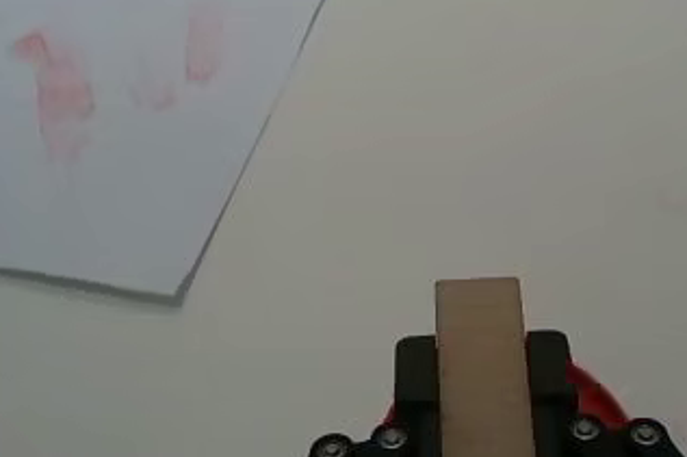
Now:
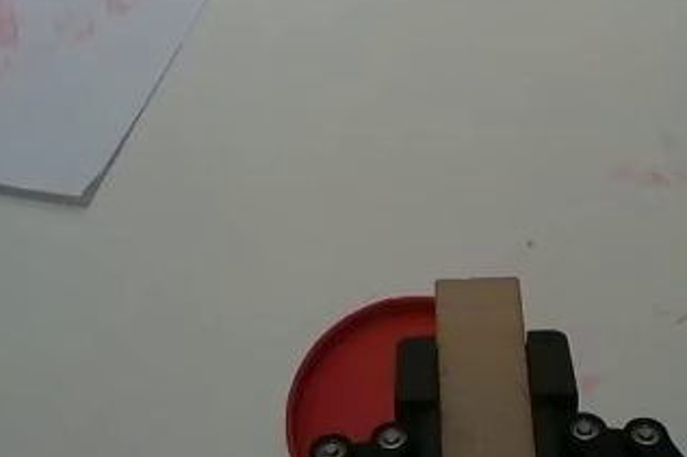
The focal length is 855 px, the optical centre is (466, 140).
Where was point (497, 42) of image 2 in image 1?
[550, 72]
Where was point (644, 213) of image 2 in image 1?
out of view
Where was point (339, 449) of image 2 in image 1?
on the gripper
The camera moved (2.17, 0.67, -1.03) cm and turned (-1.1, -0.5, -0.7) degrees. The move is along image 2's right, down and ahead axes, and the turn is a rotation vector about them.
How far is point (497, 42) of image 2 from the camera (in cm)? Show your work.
Same point in image 1: (550, 72)
Lens distortion: small
Without the rotation = (550, 72) rotated by (1.1, 0.5, 0.7) degrees = (559, 56)
Parallax in x = 559 − 497 = 62 px
Pixels from centre = 559 − 466 = 93 px
Depth = (focal length × move right − pixels from centre × move ahead) ÷ parallax = (855 × 2.17 − 93 × (-1.03)) ÷ 62 = (1855.35 − (-95.79)) ÷ 62 = 1951.14 ÷ 62 = 31.5 cm
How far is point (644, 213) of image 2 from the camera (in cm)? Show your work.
Same point in image 1: out of view, so can't triangulate
Depth by eye ≈ 26.7 cm
